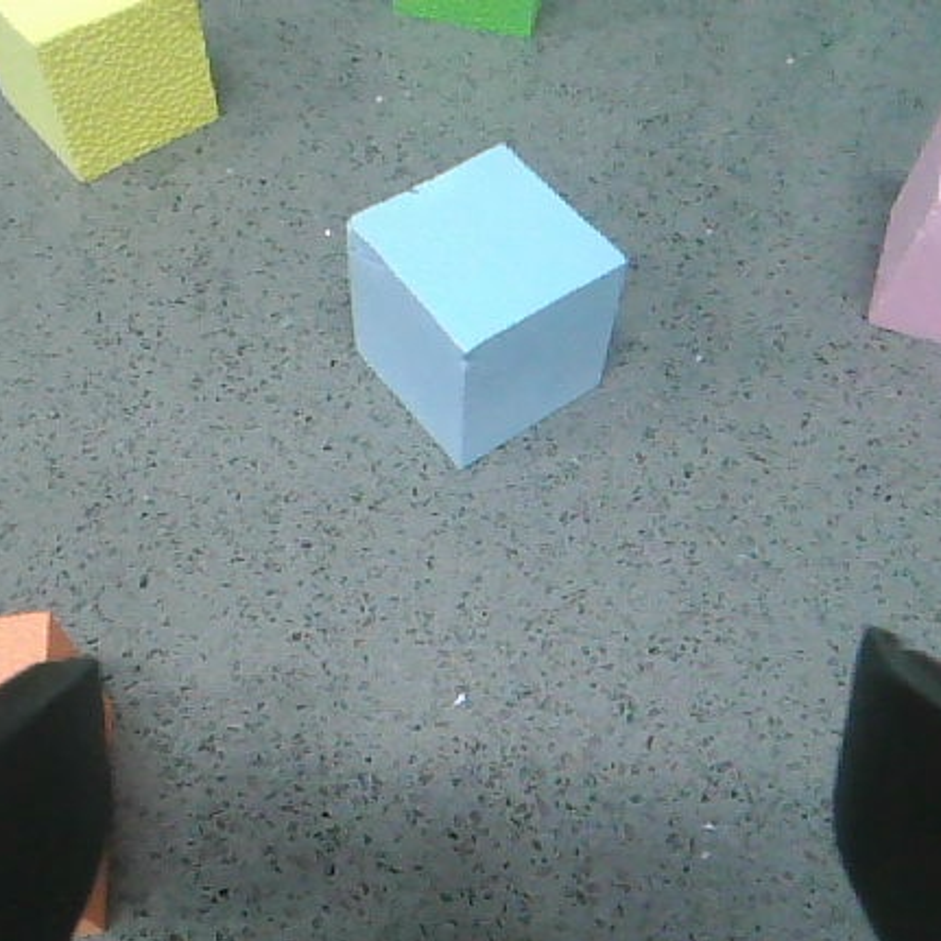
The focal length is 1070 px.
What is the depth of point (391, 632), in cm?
30.9
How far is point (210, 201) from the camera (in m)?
0.397
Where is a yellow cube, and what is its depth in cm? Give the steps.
Position in the image: (110, 81)
Endpoints: (3, 90), (212, 90)
Apparent size = 212 - 3 = 209 px
Real size ~ 7.7 cm
Depth = focal length * real size / apparent size = 1070 * 7.7 / 209 = 39.4 cm
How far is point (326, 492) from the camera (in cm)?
33.4
